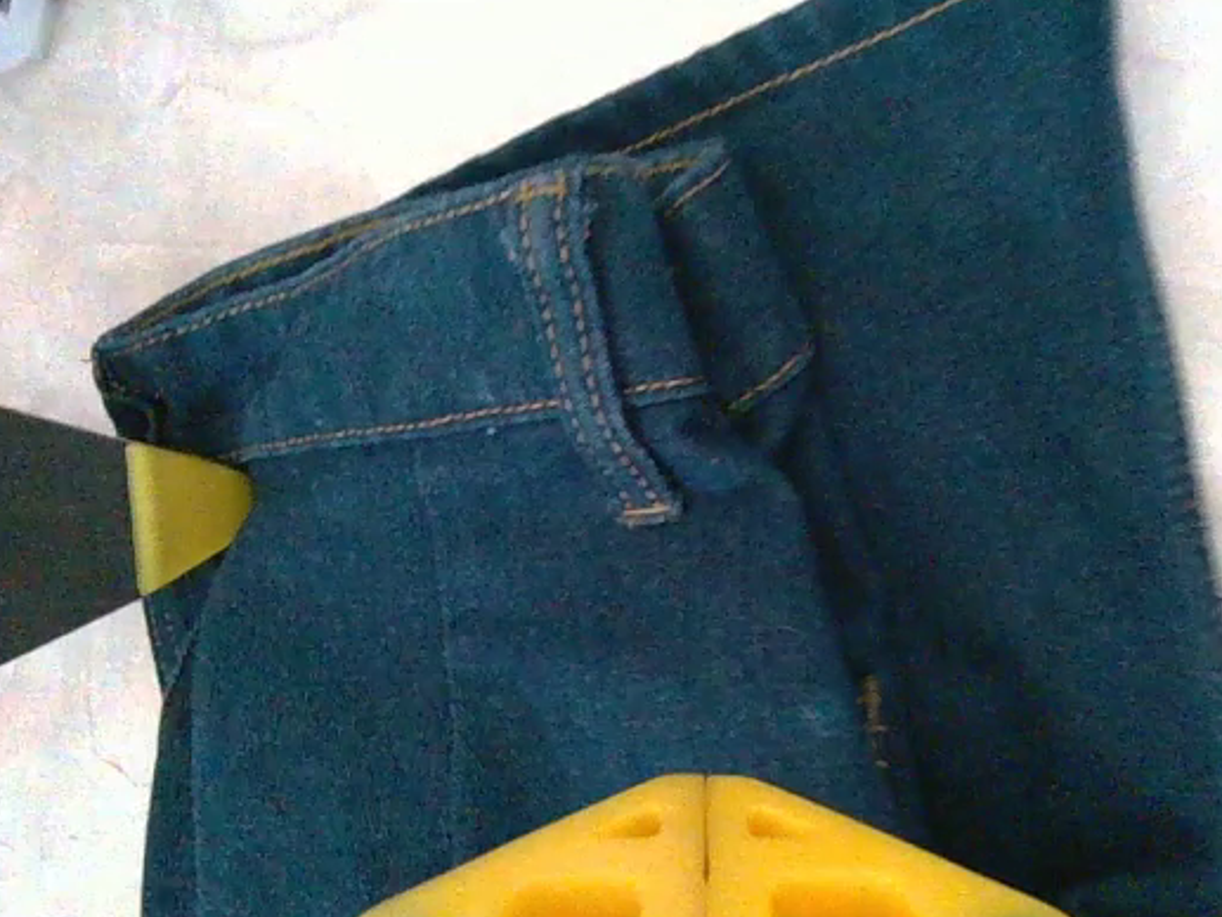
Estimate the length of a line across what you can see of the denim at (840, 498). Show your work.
Actual size ≈ 20.5 cm
Opposite edges: (228, 551), (1191, 468)
Apparent size = √((1191 − 228)² + (551 − 468)²) = 967 px
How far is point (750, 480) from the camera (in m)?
0.162
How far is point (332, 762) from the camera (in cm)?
19.1
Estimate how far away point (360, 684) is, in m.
0.193
